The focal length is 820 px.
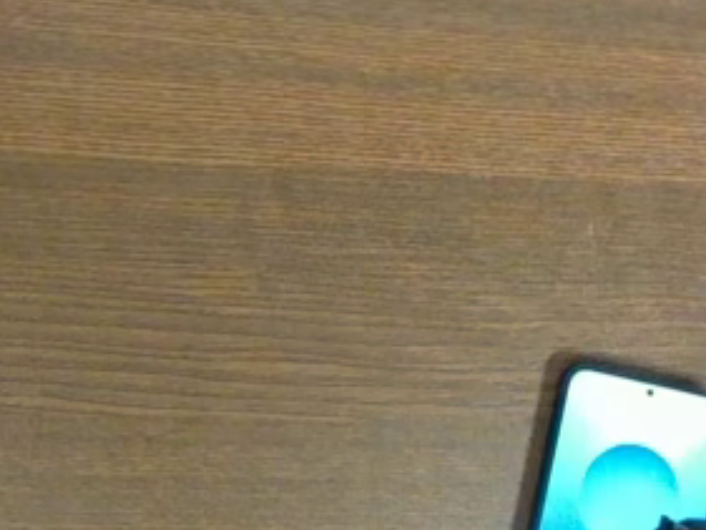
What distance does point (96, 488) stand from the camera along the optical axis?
32.2 centimetres

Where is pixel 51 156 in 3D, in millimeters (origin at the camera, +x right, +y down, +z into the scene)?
(-124, -44, 327)

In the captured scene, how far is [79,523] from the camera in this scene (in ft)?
1.05

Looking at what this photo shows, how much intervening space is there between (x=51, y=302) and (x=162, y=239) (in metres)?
0.05

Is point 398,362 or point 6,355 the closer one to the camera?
point 6,355

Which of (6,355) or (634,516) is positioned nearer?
(6,355)

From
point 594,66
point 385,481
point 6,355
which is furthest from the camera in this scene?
point 594,66

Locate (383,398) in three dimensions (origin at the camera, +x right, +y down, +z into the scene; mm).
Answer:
(12, 56, 347)

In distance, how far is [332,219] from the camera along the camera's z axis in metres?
0.35

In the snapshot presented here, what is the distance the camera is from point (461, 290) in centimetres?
35.7

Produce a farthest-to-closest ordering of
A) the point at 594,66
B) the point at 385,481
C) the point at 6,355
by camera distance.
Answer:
1. the point at 594,66
2. the point at 385,481
3. the point at 6,355

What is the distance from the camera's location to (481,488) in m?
0.35

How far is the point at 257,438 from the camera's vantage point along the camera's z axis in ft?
1.10

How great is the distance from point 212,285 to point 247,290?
0.01 meters

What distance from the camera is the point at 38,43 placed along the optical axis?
1.079 ft

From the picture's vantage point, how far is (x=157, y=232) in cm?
33.3

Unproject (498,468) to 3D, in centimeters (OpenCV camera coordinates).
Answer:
(6.2, 8.7, 35.5)

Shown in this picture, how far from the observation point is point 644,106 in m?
0.38

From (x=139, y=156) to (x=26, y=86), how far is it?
55 mm

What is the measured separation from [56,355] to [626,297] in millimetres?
246

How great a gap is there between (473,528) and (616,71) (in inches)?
8.33

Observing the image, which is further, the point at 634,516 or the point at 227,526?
the point at 634,516

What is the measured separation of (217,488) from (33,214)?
135 millimetres
